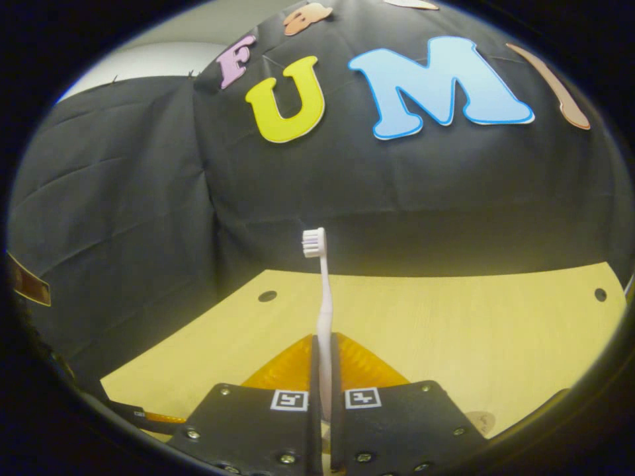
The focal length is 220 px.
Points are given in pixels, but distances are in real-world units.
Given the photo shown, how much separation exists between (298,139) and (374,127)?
0.724 ft

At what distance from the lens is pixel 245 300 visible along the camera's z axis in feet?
1.758

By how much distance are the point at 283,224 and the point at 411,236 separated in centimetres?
39.5

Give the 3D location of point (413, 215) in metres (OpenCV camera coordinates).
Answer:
(0.208, -0.056, 0.428)

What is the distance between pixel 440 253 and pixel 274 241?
0.528 meters

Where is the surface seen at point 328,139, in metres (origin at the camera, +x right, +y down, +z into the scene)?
(0.026, -0.284, 0.486)

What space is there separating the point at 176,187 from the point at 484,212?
1067 millimetres

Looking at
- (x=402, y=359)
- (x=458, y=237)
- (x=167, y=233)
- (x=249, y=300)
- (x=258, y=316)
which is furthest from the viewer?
(x=167, y=233)

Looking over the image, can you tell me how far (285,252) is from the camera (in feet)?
2.348

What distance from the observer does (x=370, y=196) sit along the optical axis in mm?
476

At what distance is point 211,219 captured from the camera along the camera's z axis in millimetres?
931

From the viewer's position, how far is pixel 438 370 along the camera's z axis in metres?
0.198

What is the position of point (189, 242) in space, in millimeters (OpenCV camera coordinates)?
(-568, 17, 824)

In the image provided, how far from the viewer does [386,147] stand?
409 millimetres

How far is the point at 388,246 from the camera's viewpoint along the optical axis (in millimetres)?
492

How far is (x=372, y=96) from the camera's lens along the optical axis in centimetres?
37.4

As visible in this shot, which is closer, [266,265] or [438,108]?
[438,108]

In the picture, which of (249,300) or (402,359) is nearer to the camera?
(402,359)

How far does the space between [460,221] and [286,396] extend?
44.6cm

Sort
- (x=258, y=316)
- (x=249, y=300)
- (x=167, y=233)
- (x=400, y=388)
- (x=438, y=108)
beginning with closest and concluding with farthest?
(x=400, y=388) → (x=438, y=108) → (x=258, y=316) → (x=249, y=300) → (x=167, y=233)

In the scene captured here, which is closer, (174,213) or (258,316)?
(258,316)

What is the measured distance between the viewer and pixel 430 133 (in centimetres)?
33.4

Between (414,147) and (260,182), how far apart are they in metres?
0.487
